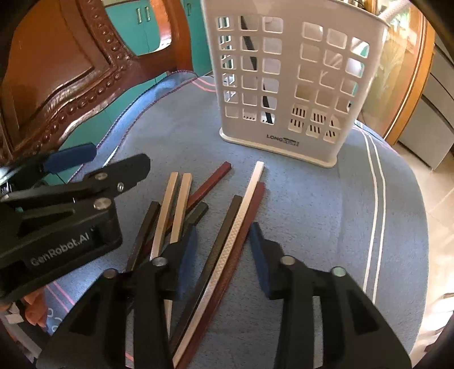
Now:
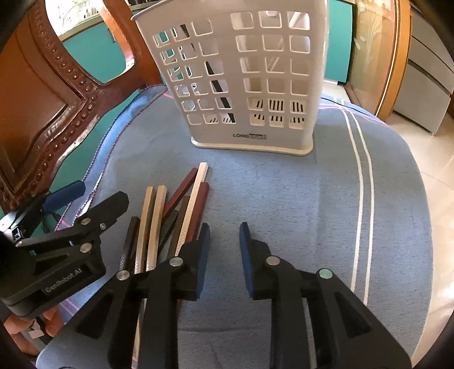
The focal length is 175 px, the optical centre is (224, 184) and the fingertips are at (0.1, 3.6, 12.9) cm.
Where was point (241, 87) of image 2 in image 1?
[292, 92]
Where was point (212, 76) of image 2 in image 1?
[266, 74]
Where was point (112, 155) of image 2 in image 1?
[130, 132]
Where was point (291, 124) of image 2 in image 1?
[325, 136]
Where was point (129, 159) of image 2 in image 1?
[149, 140]
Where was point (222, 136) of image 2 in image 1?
[255, 135]
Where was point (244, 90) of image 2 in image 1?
[293, 95]
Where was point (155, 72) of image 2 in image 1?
[188, 57]
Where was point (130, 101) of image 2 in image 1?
[157, 82]
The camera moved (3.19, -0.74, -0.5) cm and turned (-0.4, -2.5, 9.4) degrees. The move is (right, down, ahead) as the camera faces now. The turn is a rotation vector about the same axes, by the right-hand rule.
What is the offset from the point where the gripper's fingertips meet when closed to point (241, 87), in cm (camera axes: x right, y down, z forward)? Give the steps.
Match in image 1: (292, 92)
Lens distortion: too large to triangulate
Depth ≈ 11.9 cm
Right of the camera ≈ 1.4 cm
Down from the camera ≈ -7.4 cm
Offset = (right, down, depth) - fingertips = (1.4, -7.4, 11.9) - (0.1, 3.6, 12.9) = (1.3, -11.0, -1.0) cm
Would closing now pinch that exact spot? no
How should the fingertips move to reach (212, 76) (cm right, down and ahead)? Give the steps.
Match in image 1: (266, 74)
Lens distortion: too large to triangulate
Depth ≈ 11.6 cm
Right of the camera ≈ -0.9 cm
Down from the camera ≈ -8.3 cm
Offset = (right, down, depth) - fingertips = (-0.9, -8.3, 11.6) - (0.1, 3.6, 12.9) = (-1.0, -11.9, -1.3) cm
Would closing now pinch that exact spot? no
